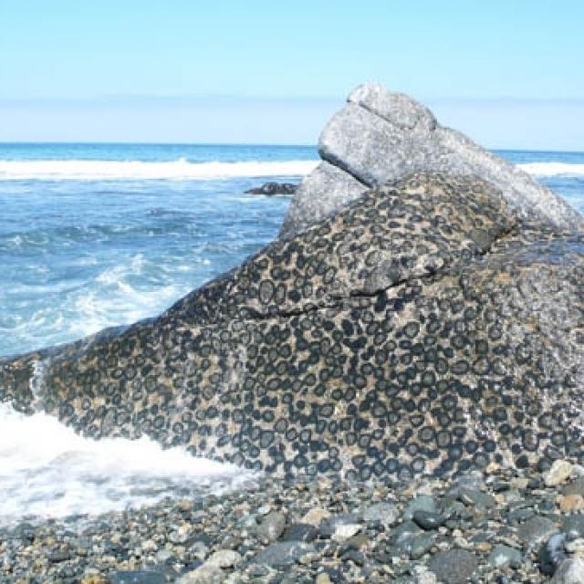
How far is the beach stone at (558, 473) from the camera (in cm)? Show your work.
Endpoints: (569, 461), (548, 486)
Physical size ≈ 16.4 cm
Size in the image = √((569 − 548)² + (486 − 461)²) = 33 px
Focal length ≈ 960 px
Distance = focal length × physical size ÷ size in the image = 960 × 16.4 ÷ 33 = 477.1 cm
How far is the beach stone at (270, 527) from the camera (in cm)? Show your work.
Endpoints: (271, 511), (271, 542)
Physical size ≈ 15.1 cm
Size in the image = 542 − 511 = 31 px
Distance = focal length × physical size ÷ size in the image = 960 × 15.1 ÷ 31 = 467.6 cm
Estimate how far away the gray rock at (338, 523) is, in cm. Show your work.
Endpoints: (319, 525), (361, 525)
Physical size ≈ 20.3 cm
Size in the image = 361 − 319 = 42 px
Distance = focal length × physical size ÷ size in the image = 960 × 20.3 ÷ 42 = 464.0 cm
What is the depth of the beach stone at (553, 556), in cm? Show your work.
Endpoints: (565, 534), (540, 570)
Physical size ≈ 17.4 cm
Size in the image = √((565 − 540)² + (570 − 534)²) = 44 px
Distance = focal length × physical size ÷ size in the image = 960 × 17.4 ÷ 44 = 379.6 cm
